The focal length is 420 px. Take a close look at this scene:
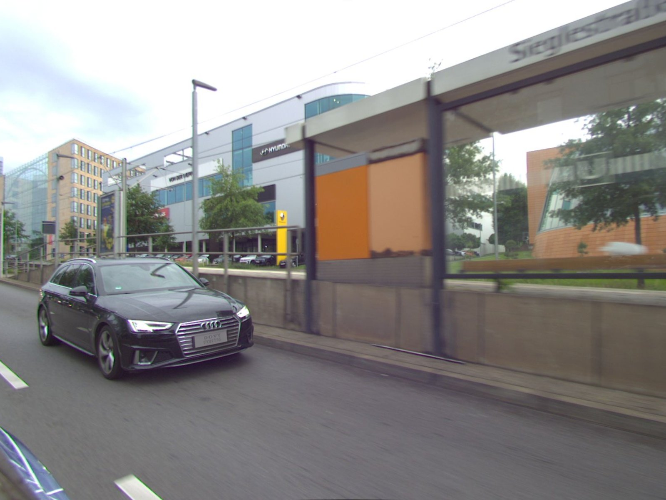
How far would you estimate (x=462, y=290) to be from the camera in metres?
5.46

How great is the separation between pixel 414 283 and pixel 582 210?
2051 cm

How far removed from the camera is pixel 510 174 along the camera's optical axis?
179 inches

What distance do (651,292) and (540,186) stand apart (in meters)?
2.18

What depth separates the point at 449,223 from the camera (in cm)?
509

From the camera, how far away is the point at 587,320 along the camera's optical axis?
402 centimetres

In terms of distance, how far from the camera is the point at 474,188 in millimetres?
4868

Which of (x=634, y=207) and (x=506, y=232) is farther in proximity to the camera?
(x=634, y=207)

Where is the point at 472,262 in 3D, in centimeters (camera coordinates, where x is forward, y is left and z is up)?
(499, -170, -14)

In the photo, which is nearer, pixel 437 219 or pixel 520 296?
pixel 520 296

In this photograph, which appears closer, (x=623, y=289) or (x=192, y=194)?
(x=623, y=289)

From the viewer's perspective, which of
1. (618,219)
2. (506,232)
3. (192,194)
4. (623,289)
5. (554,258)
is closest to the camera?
(554,258)

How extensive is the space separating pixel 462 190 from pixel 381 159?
1.35m

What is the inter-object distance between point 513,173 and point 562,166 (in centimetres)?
48

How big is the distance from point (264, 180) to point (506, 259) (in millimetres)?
54529

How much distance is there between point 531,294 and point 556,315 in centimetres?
32

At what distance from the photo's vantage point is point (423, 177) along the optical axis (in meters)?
5.41

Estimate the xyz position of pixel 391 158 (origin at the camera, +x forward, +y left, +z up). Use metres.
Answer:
(5.81, -0.82, 1.25)

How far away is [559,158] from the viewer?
428 centimetres

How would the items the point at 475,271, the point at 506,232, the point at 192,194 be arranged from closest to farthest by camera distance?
the point at 506,232 < the point at 475,271 < the point at 192,194

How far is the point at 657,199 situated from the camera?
1889 centimetres

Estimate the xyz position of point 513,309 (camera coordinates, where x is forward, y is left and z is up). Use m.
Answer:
(4.52, -2.01, -0.64)

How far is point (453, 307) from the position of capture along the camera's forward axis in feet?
16.4
